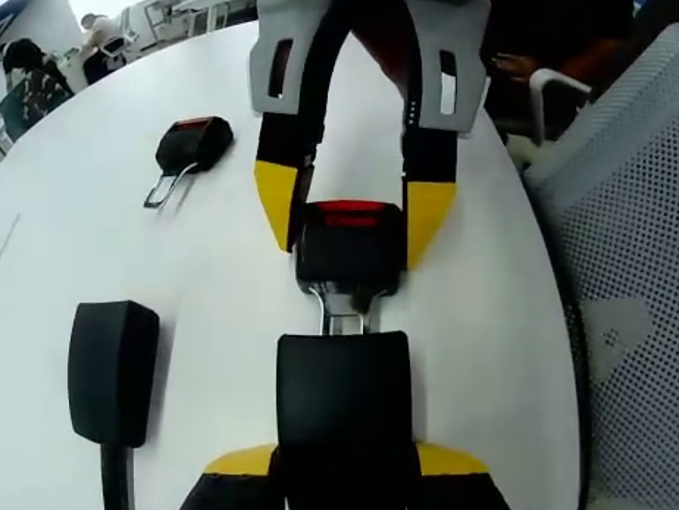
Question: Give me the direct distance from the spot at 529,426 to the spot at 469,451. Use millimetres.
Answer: 33 mm

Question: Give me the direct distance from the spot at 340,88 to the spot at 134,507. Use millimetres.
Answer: 342 mm

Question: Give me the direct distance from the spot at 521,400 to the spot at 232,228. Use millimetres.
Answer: 182 mm

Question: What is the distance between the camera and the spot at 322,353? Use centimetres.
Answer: 10.5 cm

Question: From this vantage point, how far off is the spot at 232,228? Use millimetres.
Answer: 179 mm

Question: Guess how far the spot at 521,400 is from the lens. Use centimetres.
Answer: 11.7 cm

